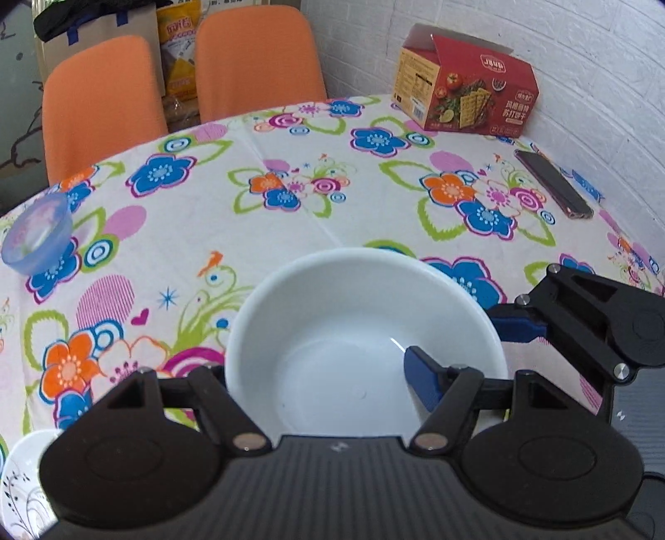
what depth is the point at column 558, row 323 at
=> roughly 4.1 in
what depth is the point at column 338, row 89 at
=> roughly 38.7 in
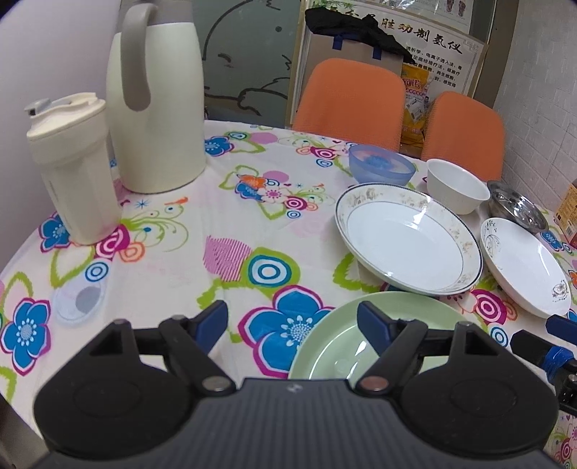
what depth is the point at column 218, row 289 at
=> roughly 8.6 in
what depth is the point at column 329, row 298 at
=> roughly 9.0 in
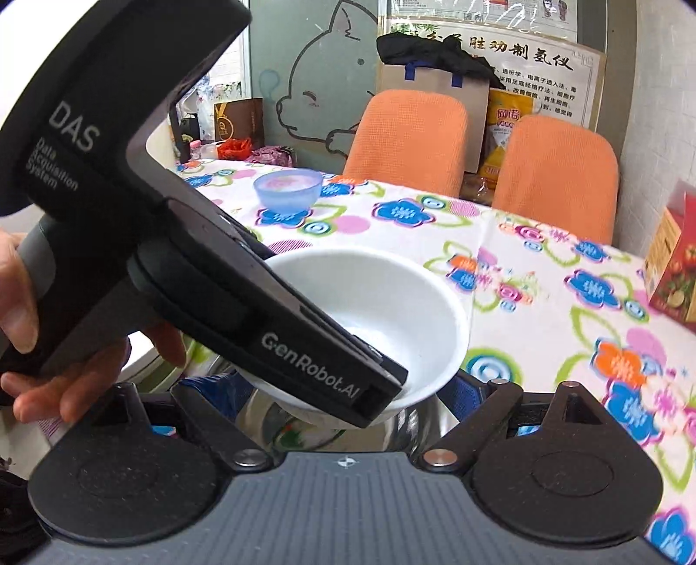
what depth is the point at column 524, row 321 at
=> roughly 11.5 in
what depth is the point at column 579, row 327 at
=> roughly 11.1 in
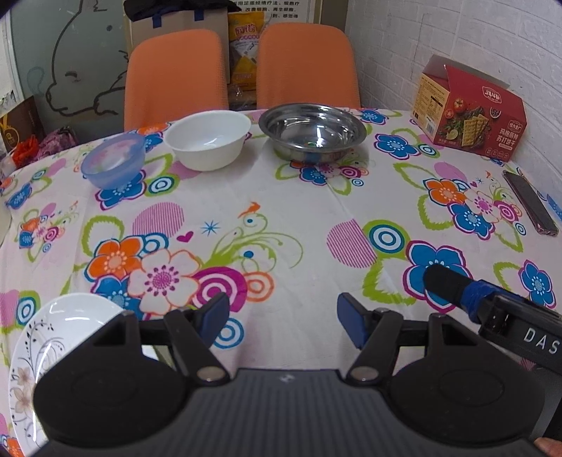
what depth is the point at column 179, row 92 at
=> roughly 27.7 in
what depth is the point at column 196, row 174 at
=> roughly 12.5 in
